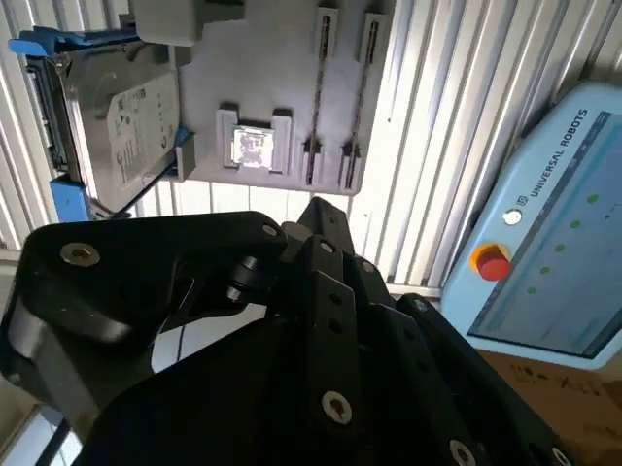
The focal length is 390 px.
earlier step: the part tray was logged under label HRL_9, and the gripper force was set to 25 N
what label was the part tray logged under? HRL_9
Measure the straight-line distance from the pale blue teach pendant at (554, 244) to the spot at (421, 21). A string stretched from the pale blue teach pendant at (554, 244) to the spot at (421, 21) would measure 24.3 cm.
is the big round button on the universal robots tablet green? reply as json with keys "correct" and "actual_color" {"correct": false, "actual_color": "red"}
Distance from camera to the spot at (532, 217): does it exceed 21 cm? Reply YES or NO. YES
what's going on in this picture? a black robot gripper hangs over a ribbed metal surface with a grey fixture holding a small square chip, a hard drive in a holder on the left and a universal robots teach pendant on the right.
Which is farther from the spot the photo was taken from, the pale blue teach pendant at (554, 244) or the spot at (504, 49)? Comparing how far the pale blue teach pendant at (554, 244) and the spot at (504, 49) are from the camera, the farther is the pale blue teach pendant at (554, 244).
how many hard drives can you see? just one
